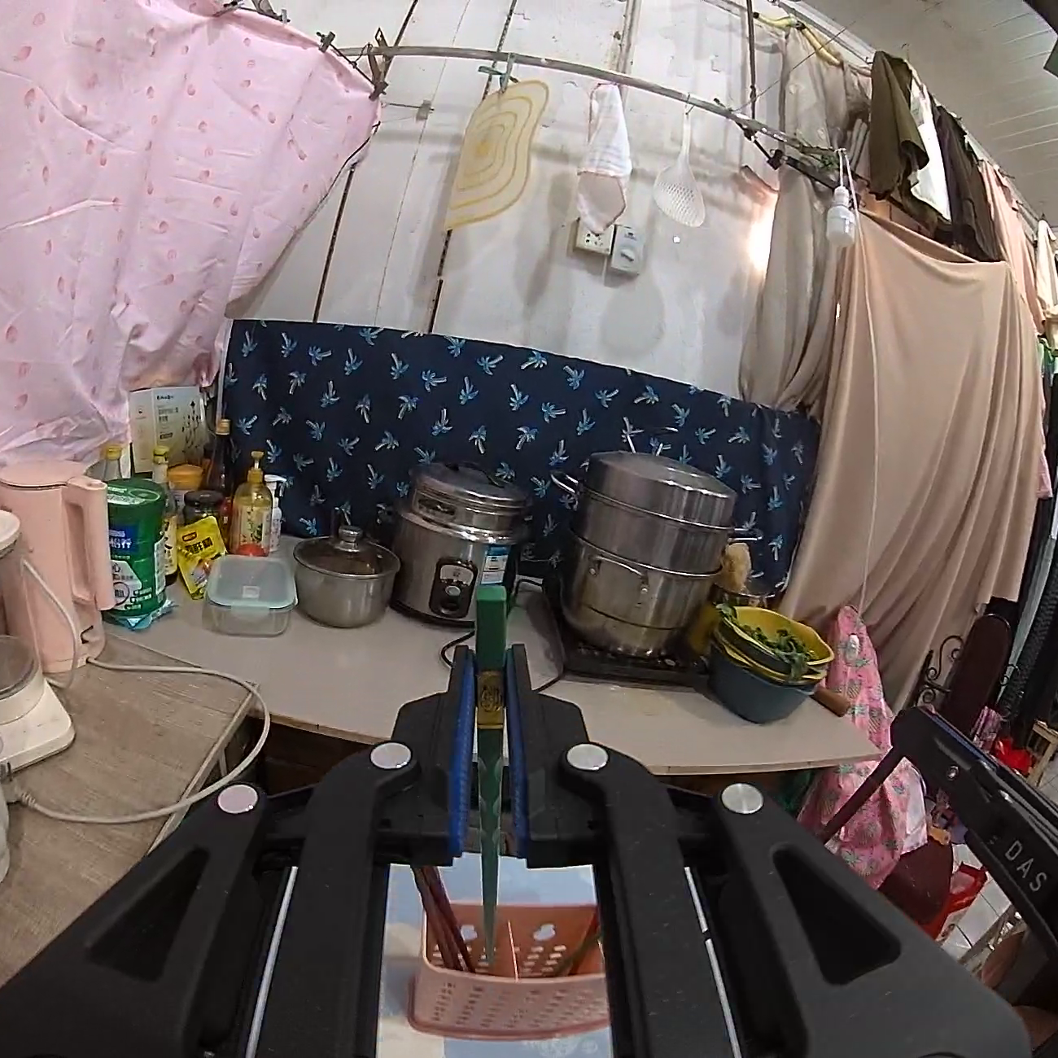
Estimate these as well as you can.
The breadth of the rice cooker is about 22.0 centimeters.
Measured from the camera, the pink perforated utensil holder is 28.3 centimeters away.
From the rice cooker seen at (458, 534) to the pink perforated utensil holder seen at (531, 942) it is 64.3 centimeters.
